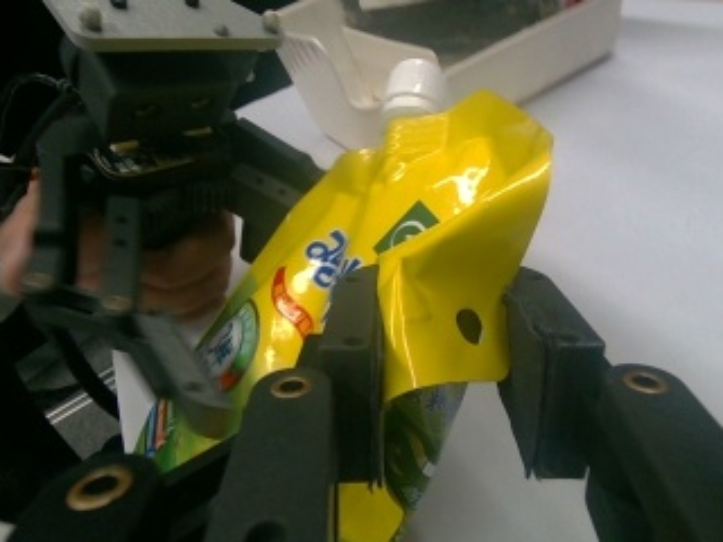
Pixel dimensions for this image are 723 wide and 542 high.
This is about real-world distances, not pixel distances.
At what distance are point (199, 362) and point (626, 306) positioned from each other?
0.536 ft

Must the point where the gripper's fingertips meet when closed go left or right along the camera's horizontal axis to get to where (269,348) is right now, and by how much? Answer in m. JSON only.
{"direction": "left", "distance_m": 0.045}

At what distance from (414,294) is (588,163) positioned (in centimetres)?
22.8

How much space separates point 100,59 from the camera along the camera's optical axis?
0.154 meters

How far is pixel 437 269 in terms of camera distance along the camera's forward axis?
0.087 metres

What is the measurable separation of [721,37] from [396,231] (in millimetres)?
369

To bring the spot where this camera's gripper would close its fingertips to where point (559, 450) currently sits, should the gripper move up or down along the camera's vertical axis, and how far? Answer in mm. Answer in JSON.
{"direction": "down", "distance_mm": 22}

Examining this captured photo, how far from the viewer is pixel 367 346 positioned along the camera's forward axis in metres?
0.072

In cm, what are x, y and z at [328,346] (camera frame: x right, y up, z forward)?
(-0.5, -1.1, 7.3)

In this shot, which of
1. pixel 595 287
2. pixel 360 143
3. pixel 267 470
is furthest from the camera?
pixel 360 143

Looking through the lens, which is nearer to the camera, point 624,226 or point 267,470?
point 267,470

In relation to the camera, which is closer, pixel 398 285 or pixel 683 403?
pixel 683 403

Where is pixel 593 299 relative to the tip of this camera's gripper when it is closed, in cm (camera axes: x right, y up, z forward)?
(8.1, -0.6, 9.0)

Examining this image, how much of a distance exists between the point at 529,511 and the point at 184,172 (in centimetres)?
16.9

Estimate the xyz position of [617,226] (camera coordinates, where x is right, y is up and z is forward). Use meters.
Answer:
(0.123, 0.021, 0.227)

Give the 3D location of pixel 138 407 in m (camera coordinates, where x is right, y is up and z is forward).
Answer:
(-0.106, -0.066, 0.243)

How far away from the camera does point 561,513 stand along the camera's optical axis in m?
0.147

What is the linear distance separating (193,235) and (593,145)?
0.740 feet

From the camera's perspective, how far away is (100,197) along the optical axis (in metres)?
0.183

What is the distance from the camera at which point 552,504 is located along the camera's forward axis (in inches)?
5.88

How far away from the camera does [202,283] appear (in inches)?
8.97

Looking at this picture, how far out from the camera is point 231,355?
6.63 inches

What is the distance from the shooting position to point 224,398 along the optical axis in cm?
14.9

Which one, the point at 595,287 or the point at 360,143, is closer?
the point at 595,287

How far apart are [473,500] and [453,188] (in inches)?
4.38

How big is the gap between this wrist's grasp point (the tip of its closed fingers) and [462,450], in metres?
0.086

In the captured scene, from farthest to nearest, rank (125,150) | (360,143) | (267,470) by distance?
(360,143)
(125,150)
(267,470)
